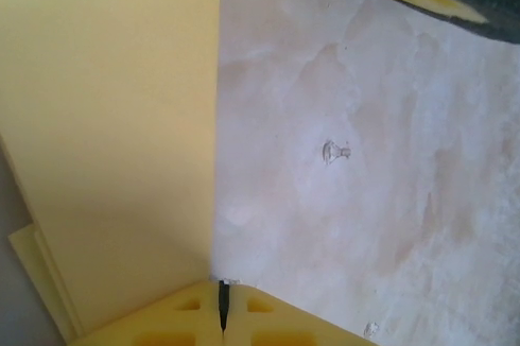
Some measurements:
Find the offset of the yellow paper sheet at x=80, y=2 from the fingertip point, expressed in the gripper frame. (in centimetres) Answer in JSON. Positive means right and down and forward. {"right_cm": -2.3, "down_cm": -6.5, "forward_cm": 0.1}
